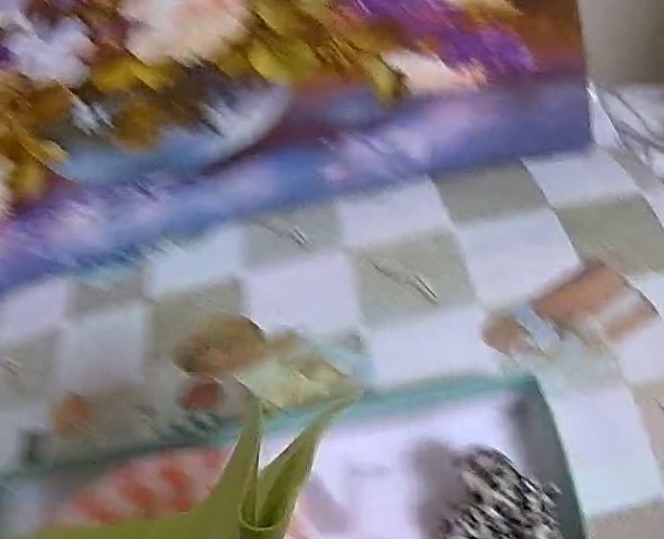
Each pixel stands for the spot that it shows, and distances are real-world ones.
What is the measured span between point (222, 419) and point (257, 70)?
0.211 metres

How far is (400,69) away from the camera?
1.164ft

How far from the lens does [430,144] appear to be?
0.380 metres

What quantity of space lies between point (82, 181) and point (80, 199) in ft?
0.046

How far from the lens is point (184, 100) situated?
13.99 inches

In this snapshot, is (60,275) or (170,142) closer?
(170,142)

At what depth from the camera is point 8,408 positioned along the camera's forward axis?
13.42 inches

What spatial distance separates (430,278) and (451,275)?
0.040 feet

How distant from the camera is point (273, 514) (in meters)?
0.114

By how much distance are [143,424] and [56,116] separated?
0.210m

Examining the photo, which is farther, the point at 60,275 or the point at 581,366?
the point at 60,275

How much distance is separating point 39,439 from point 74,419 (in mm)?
27

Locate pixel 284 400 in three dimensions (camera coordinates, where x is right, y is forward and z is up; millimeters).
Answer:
(-25, 304, -69)

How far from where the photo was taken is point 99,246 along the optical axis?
40.3 cm

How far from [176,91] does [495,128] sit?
8.03 inches

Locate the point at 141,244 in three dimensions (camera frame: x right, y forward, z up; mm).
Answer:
(-134, 405, 21)

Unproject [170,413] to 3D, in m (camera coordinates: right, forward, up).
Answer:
(-0.090, 0.312, -0.079)

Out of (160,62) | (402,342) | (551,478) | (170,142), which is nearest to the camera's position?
(551,478)

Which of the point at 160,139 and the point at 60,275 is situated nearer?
the point at 160,139

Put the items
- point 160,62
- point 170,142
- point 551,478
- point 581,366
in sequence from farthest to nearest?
point 170,142 → point 160,62 → point 581,366 → point 551,478

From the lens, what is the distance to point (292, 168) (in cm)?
38.5

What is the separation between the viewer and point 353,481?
0.868 ft

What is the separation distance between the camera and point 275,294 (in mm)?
352
